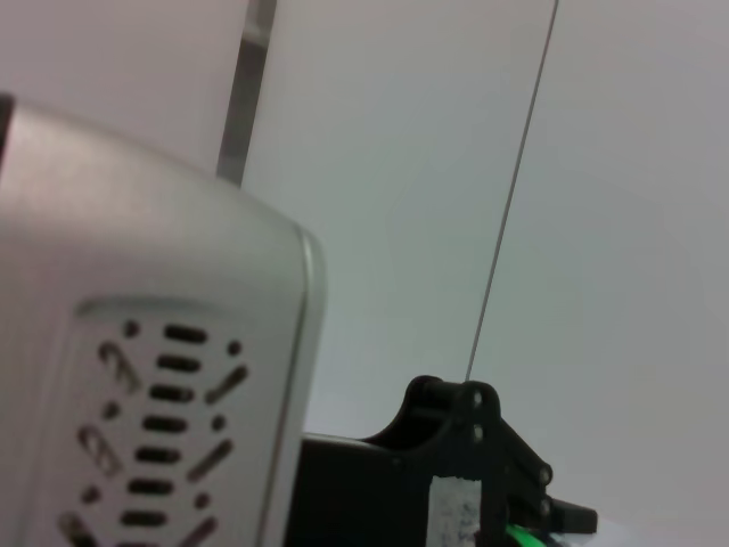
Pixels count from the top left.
In this picture, how far from the camera is the spot at 546,362?
A: 106.4 centimetres
B: 23.2 centimetres
C: 10.8 centimetres
D: 49.7 centimetres
D

Please give distance of the spot at 554,406 from the spot at 637,256.
A: 11.8 centimetres
B: 7.1 centimetres
C: 32.8 centimetres
D: 19.7 centimetres
A

Give me the range from the camera to the spot at 648,508.
A: 87.6 centimetres
B: 44.0 centimetres
C: 348.0 centimetres
D: 174.6 centimetres
B

What's the spatial distance between the spot at 546,362 and the spot at 682,394?
A: 14.1 centimetres
B: 9.3 centimetres
C: 6.2 centimetres
B

what depth is the spot at 637,256 at
A: 23.6 centimetres
B: 6.1 centimetres
C: 12.0 centimetres
D: 46.3 centimetres
D

